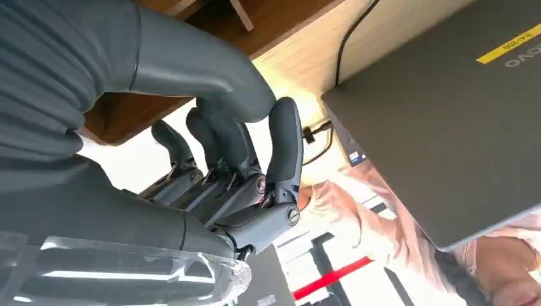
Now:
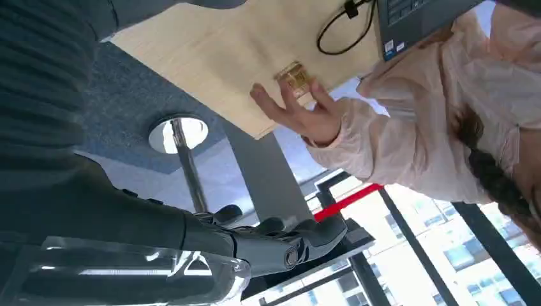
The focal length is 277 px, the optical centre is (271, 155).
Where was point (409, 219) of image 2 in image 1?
[405, 282]
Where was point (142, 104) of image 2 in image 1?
hidden
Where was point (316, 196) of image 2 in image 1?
[309, 252]
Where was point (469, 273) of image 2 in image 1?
out of view
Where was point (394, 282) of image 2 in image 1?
out of view
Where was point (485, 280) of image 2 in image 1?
out of view
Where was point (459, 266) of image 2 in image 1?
out of view
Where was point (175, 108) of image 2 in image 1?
hidden
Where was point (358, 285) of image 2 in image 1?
out of view
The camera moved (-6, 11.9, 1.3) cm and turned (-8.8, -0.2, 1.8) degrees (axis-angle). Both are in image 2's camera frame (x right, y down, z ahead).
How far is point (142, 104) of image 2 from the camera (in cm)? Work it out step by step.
Same point in image 1: hidden, so can't triangulate
Depth by eye: about 133.6 cm
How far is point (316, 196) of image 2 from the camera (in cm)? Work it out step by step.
Same point in image 1: (309, 252)
Lens distortion: small
With the camera's turn undone = (309, 252) rotated by (8.8, 0.2, -1.8) degrees = (311, 205)
Parallax in y = 205 - 196 = 9 px, too small to triangulate
Depth by eye: about 331.2 cm
